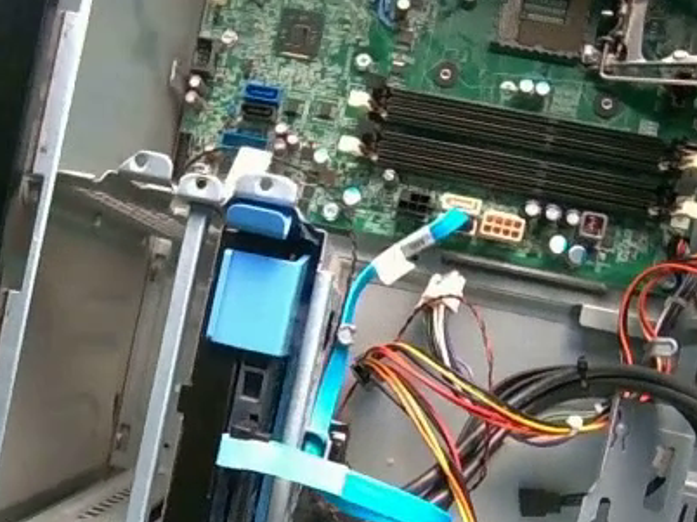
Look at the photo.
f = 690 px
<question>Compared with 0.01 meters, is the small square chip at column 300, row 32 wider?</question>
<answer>Yes.</answer>
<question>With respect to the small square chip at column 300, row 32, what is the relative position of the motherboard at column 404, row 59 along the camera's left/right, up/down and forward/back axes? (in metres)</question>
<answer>0.05 meters right / 0.01 meters down / 0.00 meters back.</answer>
